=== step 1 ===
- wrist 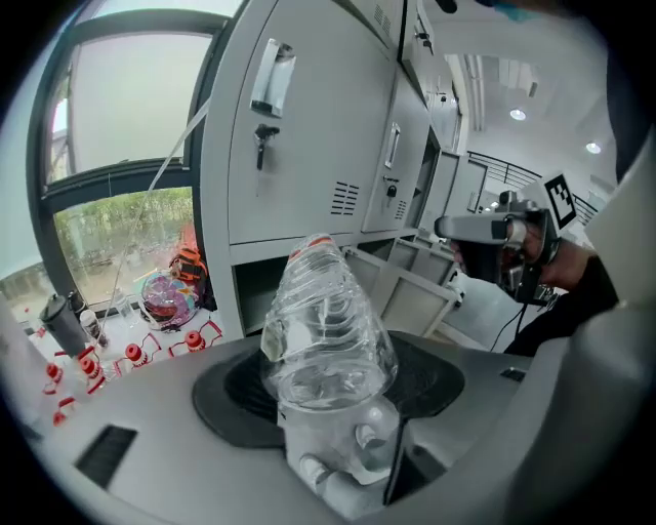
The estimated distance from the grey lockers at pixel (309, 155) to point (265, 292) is 16.5 in.
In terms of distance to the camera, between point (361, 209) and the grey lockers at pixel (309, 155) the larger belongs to point (361, 209).
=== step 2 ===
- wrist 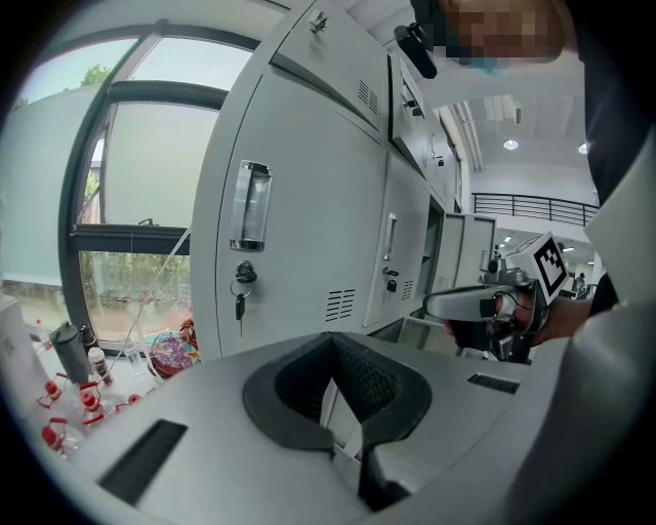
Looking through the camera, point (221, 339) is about 6.7 in away.
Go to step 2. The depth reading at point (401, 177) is 13.7 in.
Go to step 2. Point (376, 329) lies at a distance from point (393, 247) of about 8.9 in.
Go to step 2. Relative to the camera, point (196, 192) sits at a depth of 5.2 in.
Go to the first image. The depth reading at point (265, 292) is 18.8 in.
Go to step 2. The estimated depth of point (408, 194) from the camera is 15.0 in.
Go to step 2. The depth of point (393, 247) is 14.3 in.
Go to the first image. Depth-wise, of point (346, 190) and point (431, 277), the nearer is point (346, 190).
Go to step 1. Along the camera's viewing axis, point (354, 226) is 13.7 in out.
